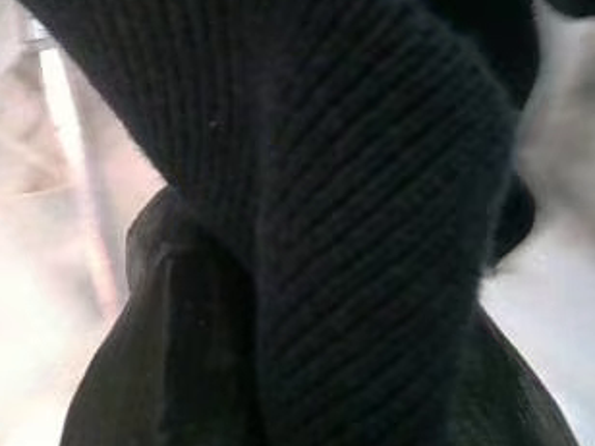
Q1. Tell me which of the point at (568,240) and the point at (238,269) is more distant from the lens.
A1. That's the point at (568,240).

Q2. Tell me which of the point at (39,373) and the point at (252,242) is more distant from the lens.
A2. That's the point at (39,373).

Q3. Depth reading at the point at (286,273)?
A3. Estimated at 5.8 cm.

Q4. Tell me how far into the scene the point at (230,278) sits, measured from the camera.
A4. 6.5 cm, roughly.

